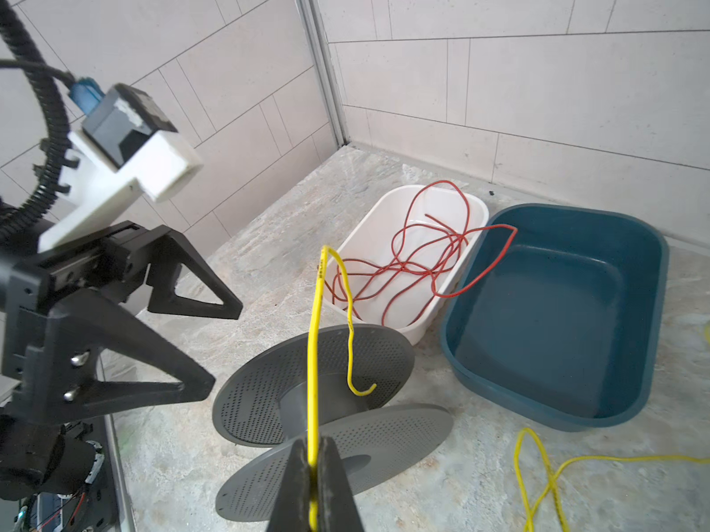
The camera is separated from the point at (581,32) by 15.8 in.
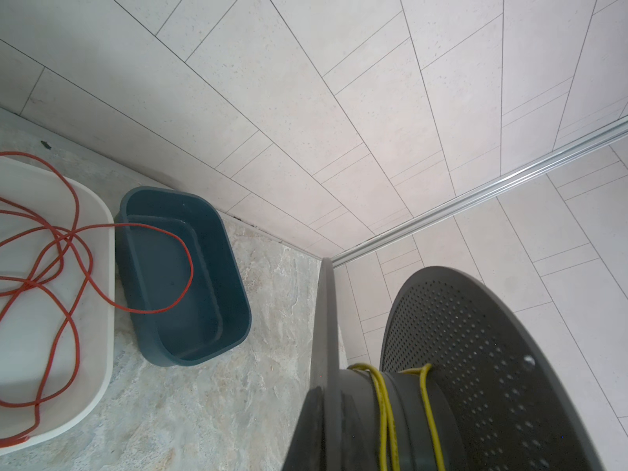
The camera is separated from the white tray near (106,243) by 12.5 in.
